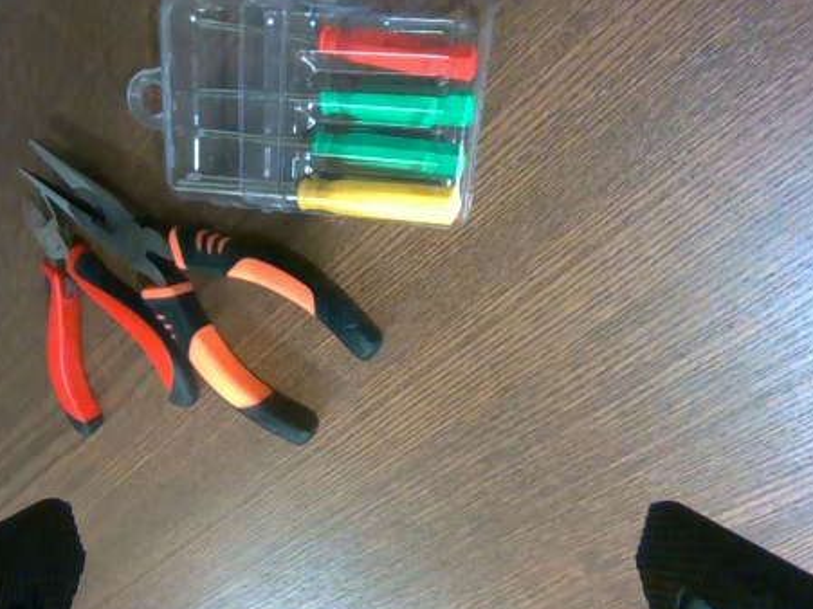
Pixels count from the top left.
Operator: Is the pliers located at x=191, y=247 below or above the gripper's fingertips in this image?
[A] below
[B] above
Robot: B
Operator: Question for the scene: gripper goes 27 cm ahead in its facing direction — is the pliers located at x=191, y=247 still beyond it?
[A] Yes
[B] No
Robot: B
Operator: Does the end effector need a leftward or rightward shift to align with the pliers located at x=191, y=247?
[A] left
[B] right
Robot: A
